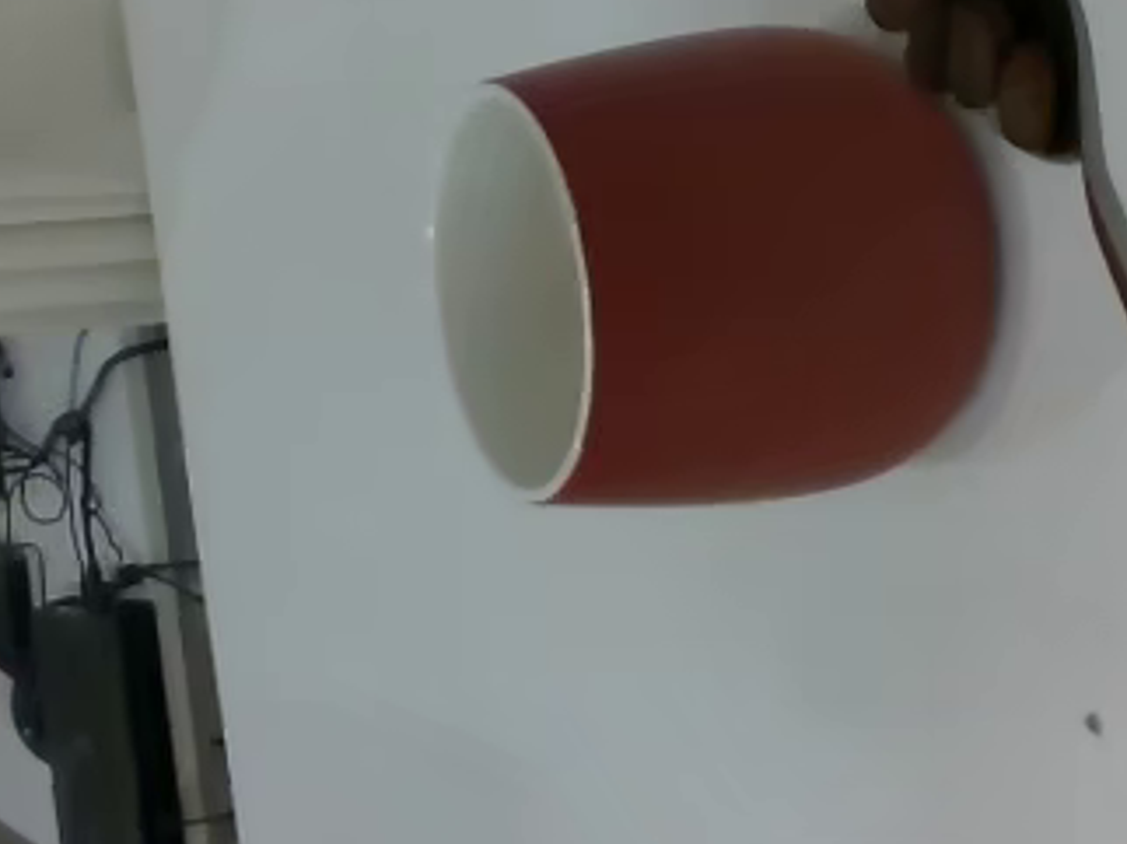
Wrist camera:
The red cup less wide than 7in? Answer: Yes.
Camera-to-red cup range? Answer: 14.8in.
